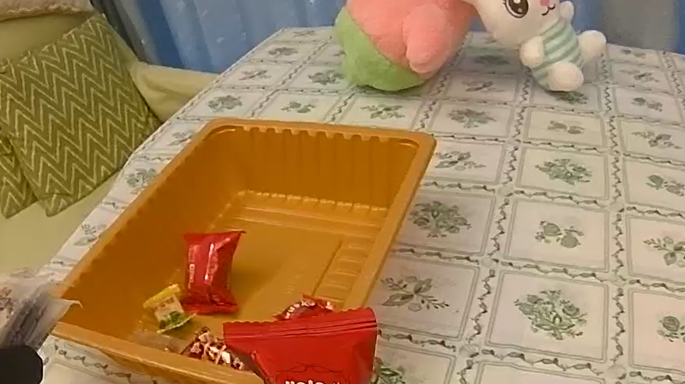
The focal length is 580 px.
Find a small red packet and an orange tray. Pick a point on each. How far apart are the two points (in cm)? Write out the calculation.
Small red packet: pixel (207, 277), depth ≈ 42.2 cm
Orange tray: pixel (318, 201), depth ≈ 51.8 cm
Offset in the image plane ≈ 10.6 cm
Depth offset = 51.8 - 42.2 = 9.6 cm
Straight-line distance = √(offset in the image plane² + depth offset²) = √(10.6² + 9.6²) = 14.3 cm
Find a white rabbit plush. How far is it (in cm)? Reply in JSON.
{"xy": [516, 1], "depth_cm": 55.9}
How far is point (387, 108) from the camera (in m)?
0.631
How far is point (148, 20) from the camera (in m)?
1.405
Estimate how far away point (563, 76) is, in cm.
58.2
